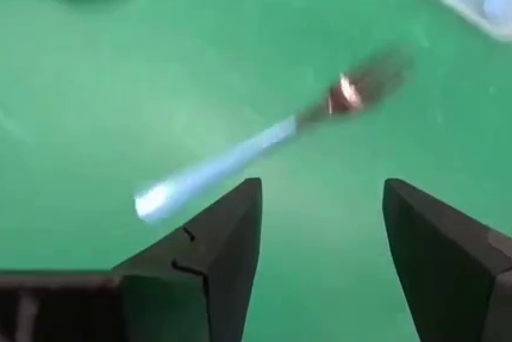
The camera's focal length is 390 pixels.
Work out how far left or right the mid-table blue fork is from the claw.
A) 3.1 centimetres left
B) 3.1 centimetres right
A

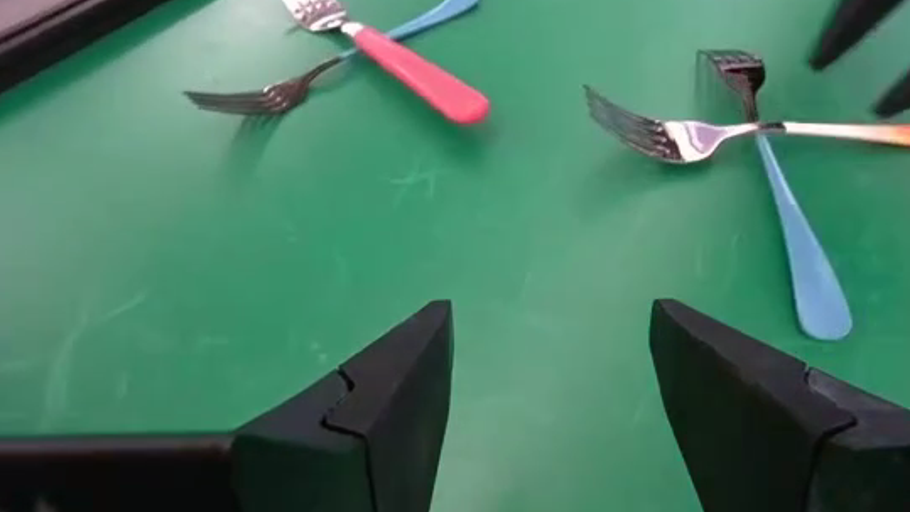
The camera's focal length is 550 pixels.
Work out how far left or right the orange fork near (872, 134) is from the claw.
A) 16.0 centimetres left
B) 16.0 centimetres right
B

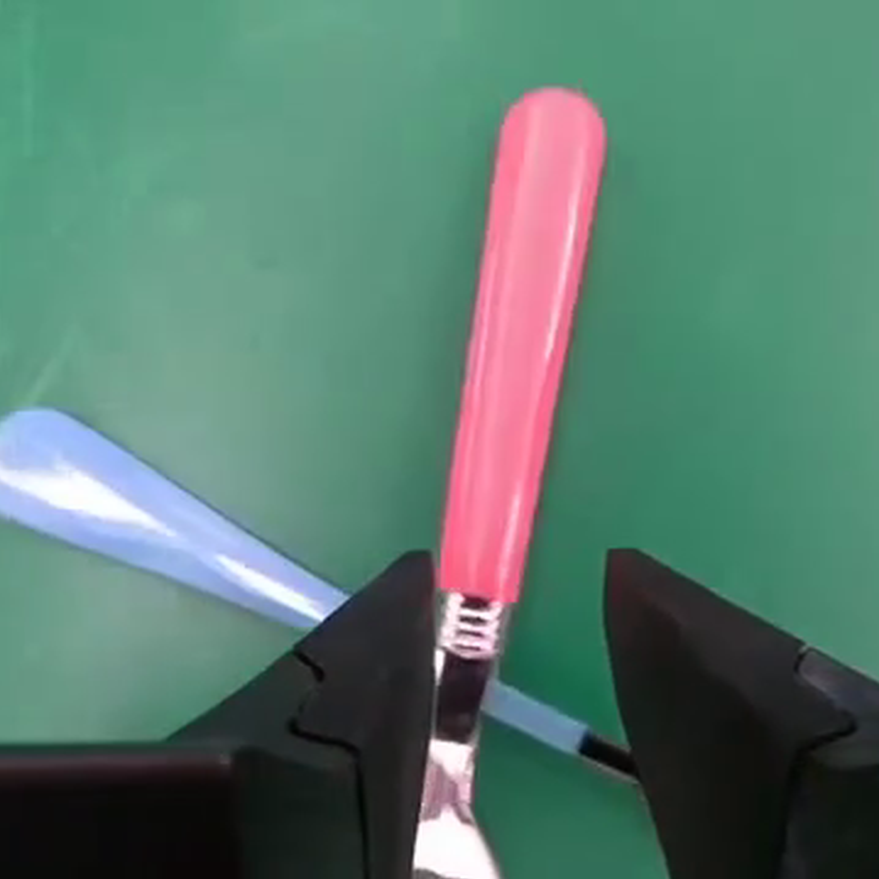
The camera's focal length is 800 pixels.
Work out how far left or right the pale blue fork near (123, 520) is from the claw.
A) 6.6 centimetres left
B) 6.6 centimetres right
A

